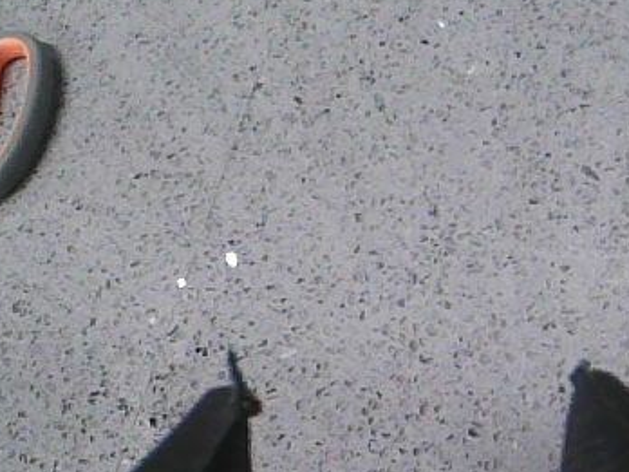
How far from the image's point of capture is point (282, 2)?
33.8 cm

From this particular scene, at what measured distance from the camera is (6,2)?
0.382m

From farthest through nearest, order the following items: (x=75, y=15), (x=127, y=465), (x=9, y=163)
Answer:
(x=75, y=15) → (x=9, y=163) → (x=127, y=465)

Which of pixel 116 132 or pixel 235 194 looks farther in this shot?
pixel 116 132

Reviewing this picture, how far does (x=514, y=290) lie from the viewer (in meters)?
0.258

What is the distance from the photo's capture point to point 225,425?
102mm

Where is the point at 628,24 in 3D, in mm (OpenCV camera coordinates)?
(106, -72, 289)

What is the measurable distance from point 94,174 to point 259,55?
7.3 centimetres

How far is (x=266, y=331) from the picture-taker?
277mm

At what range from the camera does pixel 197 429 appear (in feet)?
0.334

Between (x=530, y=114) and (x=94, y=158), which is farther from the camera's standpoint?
(x=94, y=158)

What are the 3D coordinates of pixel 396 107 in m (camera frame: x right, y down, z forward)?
(0.028, -0.044, 0.301)

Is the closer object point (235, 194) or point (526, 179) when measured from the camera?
point (526, 179)

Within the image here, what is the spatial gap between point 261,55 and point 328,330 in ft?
0.376

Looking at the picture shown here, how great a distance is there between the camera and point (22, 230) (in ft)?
1.061

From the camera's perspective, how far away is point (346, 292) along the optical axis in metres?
0.275

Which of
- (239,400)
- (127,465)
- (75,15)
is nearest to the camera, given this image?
(239,400)

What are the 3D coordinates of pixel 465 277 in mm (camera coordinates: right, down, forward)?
(46, 13, 265)

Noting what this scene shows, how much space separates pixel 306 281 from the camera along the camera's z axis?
280 mm

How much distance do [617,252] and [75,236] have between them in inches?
7.13

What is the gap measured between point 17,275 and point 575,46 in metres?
0.204

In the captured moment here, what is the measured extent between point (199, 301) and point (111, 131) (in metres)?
0.083

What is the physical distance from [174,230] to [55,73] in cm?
9.6
